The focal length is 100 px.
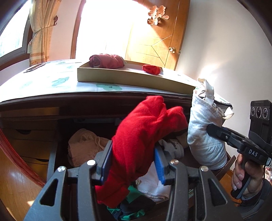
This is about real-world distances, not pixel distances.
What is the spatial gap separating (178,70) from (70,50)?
119.5 cm

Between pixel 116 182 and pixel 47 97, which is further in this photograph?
pixel 47 97

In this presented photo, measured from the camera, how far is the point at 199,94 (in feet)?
0.53

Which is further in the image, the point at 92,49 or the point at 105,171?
the point at 92,49

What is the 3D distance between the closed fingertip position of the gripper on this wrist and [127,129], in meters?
0.03

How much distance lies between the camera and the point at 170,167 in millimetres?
72

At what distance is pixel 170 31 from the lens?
77.1 cm

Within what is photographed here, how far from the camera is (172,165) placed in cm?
7.1

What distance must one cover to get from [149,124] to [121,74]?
5.45 inches

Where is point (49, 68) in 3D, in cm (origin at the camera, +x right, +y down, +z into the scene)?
(-33.4, -19.0, 28.1)

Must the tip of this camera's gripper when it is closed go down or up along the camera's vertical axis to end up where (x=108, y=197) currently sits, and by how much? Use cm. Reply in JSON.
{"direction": "down", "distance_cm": 5.6}

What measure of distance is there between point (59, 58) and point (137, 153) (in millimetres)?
1215

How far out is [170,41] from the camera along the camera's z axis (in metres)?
0.83

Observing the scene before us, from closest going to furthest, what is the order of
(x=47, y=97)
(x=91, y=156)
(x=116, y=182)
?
(x=116, y=182)
(x=47, y=97)
(x=91, y=156)

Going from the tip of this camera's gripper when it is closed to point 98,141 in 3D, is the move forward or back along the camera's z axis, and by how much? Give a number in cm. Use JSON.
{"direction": "forward", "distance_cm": 6.7}

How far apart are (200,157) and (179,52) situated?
1.07 meters

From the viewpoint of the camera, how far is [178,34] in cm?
74.5

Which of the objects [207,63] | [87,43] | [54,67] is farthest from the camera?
[87,43]

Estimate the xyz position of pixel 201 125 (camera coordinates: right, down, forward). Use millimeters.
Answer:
(120, 15, 153)

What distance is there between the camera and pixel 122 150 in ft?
0.32

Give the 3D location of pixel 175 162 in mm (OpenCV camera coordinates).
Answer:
(34, 38, 74)

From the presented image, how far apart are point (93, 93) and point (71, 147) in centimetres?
12.0

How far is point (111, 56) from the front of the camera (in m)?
0.31

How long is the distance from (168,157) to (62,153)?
7.37 inches

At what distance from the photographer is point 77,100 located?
14.8 cm

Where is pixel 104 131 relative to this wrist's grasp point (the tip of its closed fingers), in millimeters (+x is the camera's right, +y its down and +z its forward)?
(-80, 8, 152)

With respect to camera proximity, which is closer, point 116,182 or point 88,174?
point 88,174
